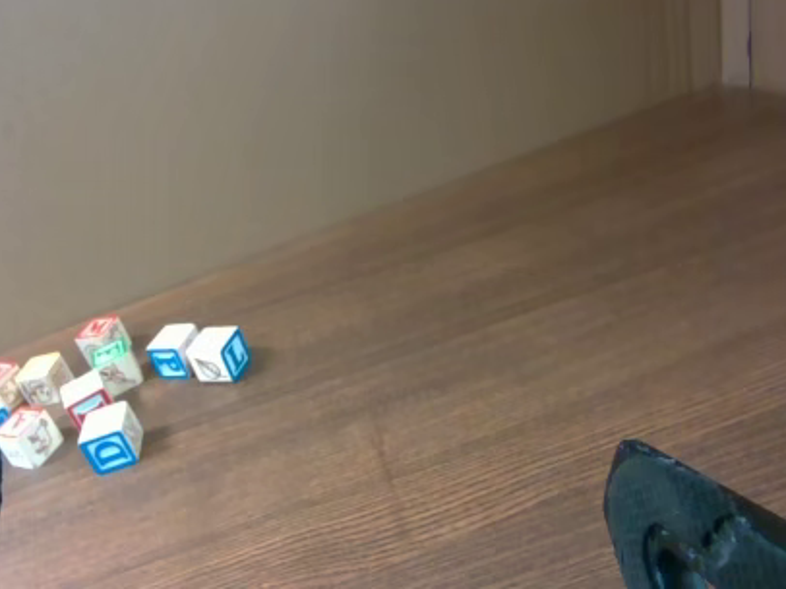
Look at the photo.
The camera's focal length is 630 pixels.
To line up with the blue-edged cube at 109,440, the gripper should sidestep left.
The correct sideways move for the gripper to avoid the red-faced cube at 84,394 is to the right.
